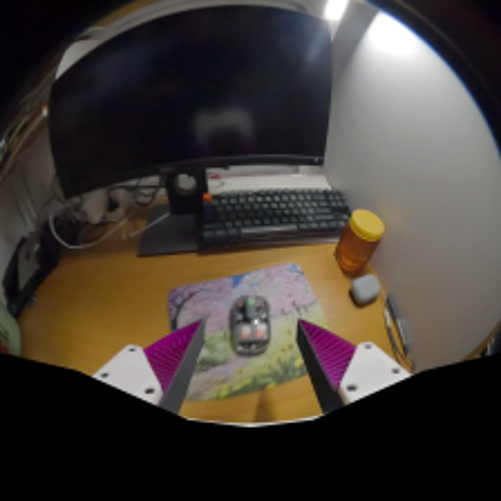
What's the small grey mouse at (249, 316)'s width?
1. 57 millimetres 2. 31 millimetres
-> 1. 57 millimetres
Looking at this photo, is the large dark monitor at (188, 90) or the keyboard at (231, 220) farther from where the picture was taken?
1. the large dark monitor 2. the keyboard
-> 2. the keyboard
